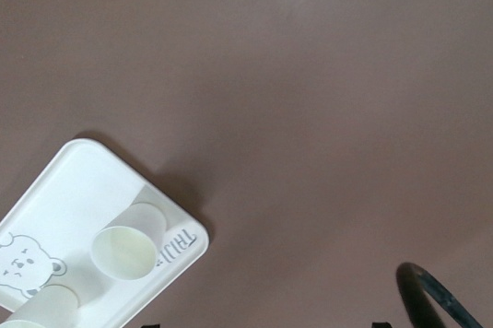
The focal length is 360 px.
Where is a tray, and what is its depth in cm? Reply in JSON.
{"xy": [76, 183], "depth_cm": 45.3}
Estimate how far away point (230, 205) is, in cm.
48.2
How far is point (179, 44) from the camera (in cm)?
39.5
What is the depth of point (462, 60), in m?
0.416
